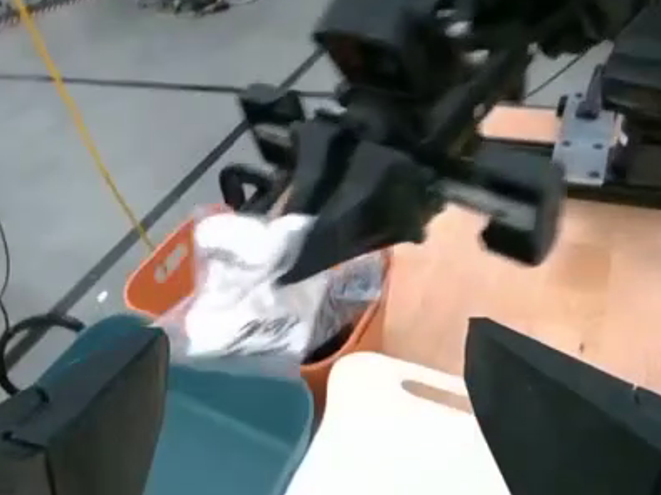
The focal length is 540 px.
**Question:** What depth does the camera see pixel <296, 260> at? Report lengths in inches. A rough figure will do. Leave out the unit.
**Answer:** 10

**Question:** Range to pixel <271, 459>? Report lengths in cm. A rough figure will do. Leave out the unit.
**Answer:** 40

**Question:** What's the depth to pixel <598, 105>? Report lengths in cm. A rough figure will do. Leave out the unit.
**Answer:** 66

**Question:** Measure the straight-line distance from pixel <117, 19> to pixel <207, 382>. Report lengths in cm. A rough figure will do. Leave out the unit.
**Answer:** 512

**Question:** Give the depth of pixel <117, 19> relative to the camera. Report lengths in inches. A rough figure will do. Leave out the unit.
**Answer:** 184

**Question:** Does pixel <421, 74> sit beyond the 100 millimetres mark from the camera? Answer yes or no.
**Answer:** Yes

